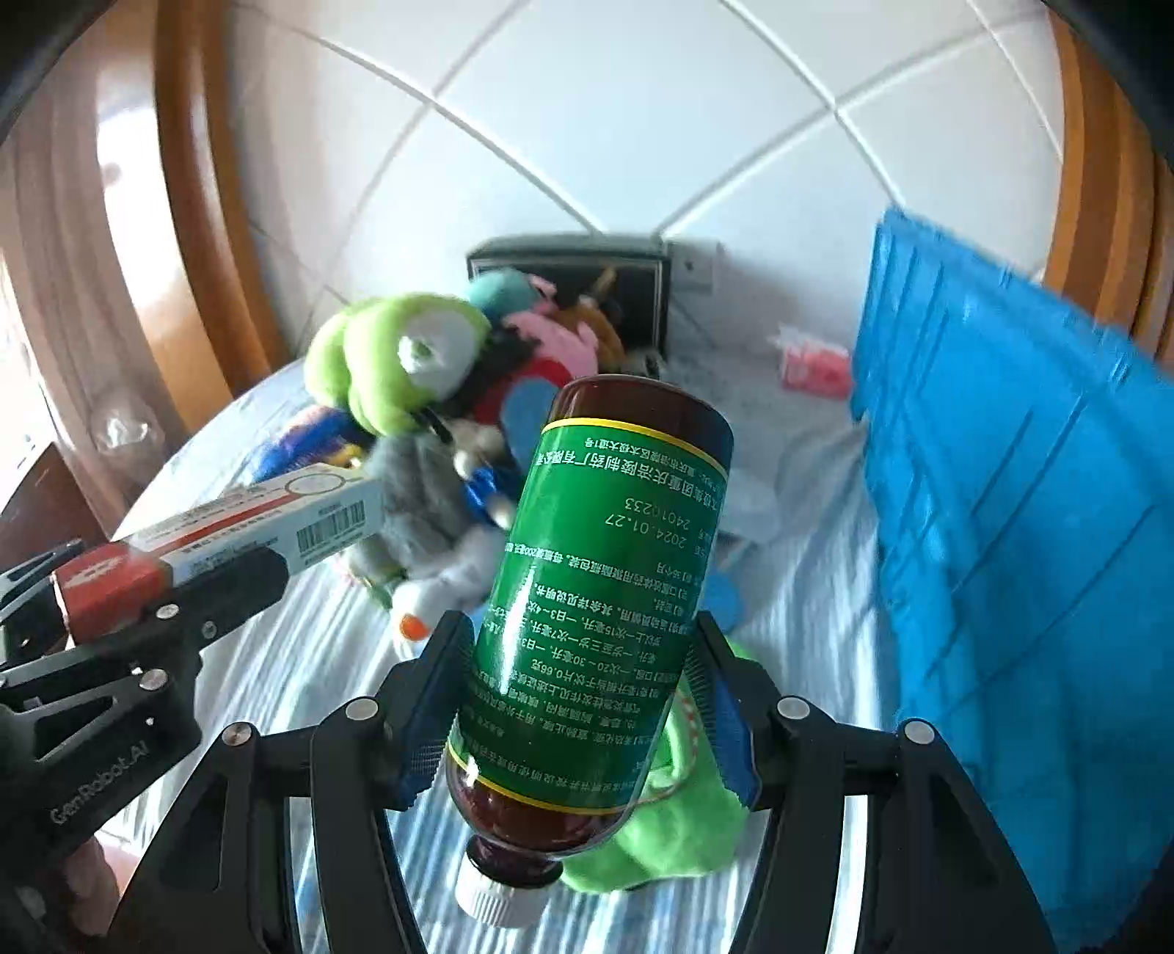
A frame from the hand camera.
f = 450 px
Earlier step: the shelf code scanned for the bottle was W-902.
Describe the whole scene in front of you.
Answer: A black gripper holds a dark brown bottle upside down, with a green label and a white cap, while another gripper on the left holds a red and white box. Behind them, a pile of colourful plush toys sits on a striped cloth, with a blue plastic crate on the right. A white tiled wall with diagonal lines is in the background.
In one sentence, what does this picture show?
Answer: Your gripper is holding an upside-down brown bottle over a striped cloth with plush toys, beside a blue crate and a second gripper holding a small box.
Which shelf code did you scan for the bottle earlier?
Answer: W-902
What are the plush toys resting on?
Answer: They are on a surface covered with a blue and white striped cloth.
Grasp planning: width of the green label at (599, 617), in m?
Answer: approximately 0.048 m
